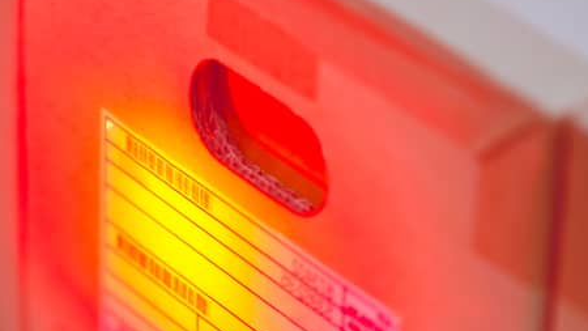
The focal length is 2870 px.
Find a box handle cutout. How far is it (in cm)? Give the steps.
Pixel: (259, 138)
Endpoints: (194, 72), (324, 204)
Span in the image = √((324 - 194)² + (204 - 72)²) = 185 px
Actual span ≈ 6.6 cm
Depth = focal length × actual span / span in the image = 2870 × 6.6 / 185 = 102.4 cm
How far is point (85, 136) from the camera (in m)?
1.085
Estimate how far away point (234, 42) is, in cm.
98.4
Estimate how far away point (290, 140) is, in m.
1.010
